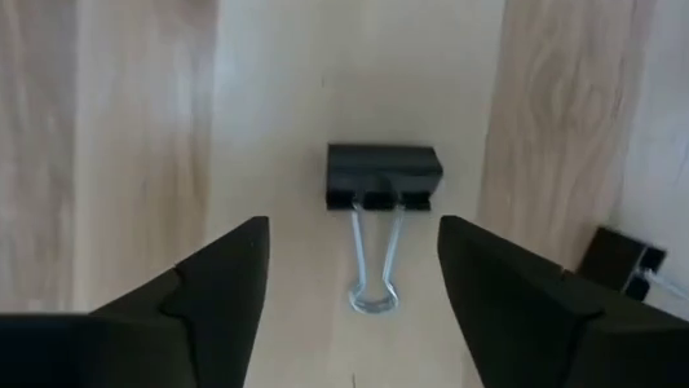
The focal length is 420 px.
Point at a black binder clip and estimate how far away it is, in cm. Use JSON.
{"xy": [383, 177], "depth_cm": 12.6}
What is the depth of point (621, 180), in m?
0.138
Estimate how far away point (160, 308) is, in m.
0.061
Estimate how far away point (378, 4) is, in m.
0.130
